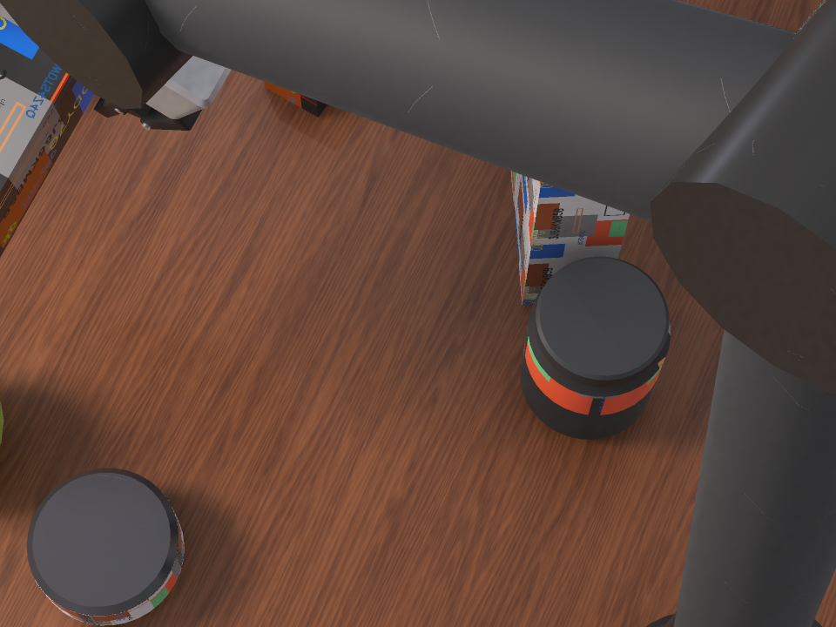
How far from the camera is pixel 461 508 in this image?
1.02m

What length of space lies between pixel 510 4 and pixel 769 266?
10.8 cm

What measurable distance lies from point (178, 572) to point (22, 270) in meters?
0.22

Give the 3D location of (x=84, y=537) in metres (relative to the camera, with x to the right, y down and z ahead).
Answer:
(-0.186, 0.125, 0.979)

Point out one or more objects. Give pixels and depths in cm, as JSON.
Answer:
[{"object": "jar", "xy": [594, 347], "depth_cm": 95.0}]

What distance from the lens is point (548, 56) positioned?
459 millimetres

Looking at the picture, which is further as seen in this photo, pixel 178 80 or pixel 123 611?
pixel 123 611

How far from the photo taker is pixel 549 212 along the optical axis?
0.95m

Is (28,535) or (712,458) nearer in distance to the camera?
(712,458)

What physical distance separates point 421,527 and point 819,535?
1.456 feet

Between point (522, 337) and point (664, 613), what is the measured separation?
0.609 feet

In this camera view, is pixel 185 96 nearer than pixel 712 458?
No

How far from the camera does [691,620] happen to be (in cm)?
74.5

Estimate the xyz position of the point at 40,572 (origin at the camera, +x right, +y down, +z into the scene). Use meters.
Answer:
(-0.209, 0.144, 0.972)

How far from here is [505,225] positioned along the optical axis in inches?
42.92

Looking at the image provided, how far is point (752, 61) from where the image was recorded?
1.415 feet

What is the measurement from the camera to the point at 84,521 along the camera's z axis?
983 mm

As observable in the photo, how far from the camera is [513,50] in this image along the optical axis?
466mm
